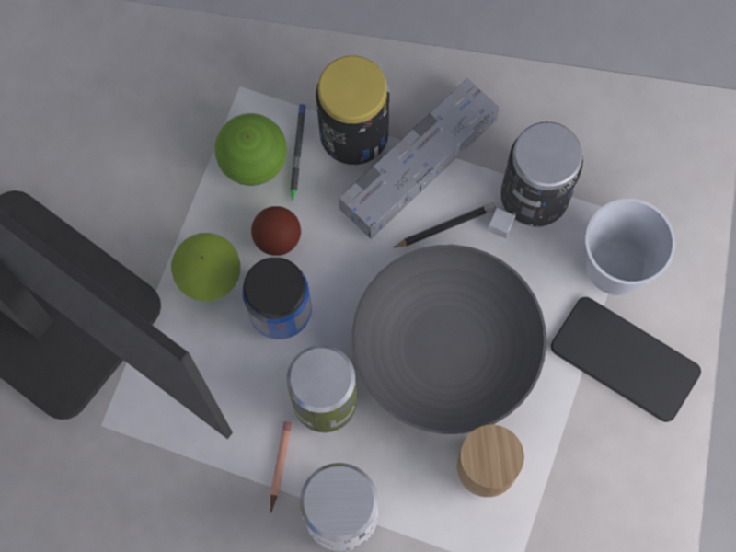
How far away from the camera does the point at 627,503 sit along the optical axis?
151.6 cm

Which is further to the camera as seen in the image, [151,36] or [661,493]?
[151,36]

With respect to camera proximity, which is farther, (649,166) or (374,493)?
(649,166)

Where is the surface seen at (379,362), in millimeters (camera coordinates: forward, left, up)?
(1540, -12, -89)

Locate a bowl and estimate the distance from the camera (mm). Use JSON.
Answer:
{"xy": [449, 339], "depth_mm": 1558}

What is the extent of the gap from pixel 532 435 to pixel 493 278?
0.548 ft

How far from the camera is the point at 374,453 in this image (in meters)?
1.531

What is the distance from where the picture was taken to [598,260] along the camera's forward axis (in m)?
1.580

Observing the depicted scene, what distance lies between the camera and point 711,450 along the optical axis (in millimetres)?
2211

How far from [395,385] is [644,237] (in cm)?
30.2

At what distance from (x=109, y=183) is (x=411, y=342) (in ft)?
1.210

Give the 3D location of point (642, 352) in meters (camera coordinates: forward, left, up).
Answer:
(1.549, -0.284, -0.080)

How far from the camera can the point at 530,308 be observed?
60.43 inches

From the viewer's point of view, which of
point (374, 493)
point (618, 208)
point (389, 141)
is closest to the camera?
point (374, 493)

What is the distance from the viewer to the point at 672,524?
4.953 ft

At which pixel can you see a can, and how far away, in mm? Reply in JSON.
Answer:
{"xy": [339, 506], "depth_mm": 1407}

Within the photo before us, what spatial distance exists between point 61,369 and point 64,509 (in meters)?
0.143

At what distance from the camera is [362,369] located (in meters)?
1.512

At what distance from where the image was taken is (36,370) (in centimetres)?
154.6
